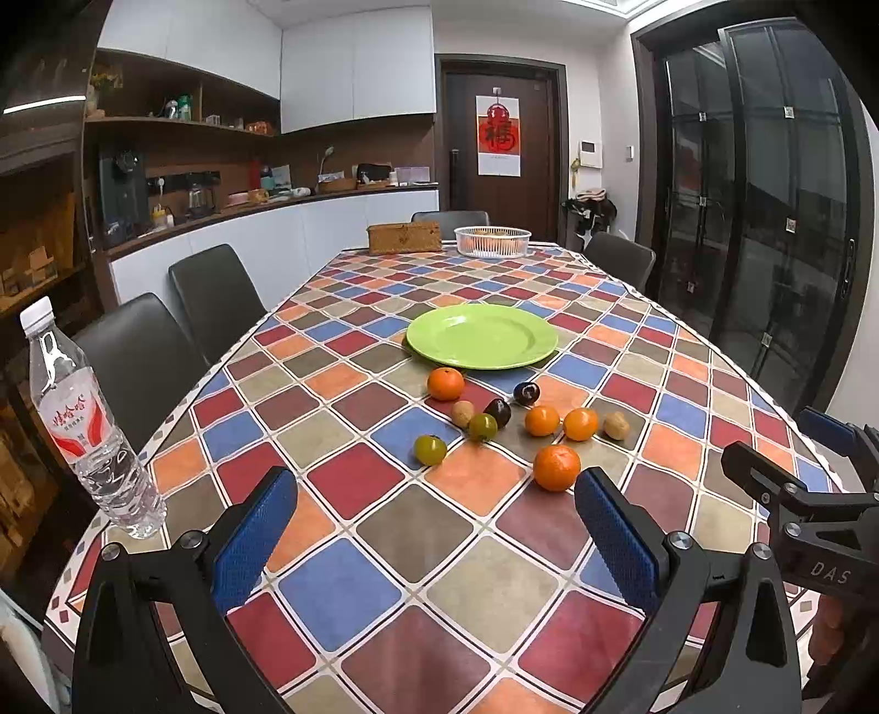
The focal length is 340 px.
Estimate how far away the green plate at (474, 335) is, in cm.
49.5
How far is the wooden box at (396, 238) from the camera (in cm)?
115.7
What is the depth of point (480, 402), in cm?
37.0
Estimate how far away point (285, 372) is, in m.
0.444
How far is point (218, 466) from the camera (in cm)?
28.6
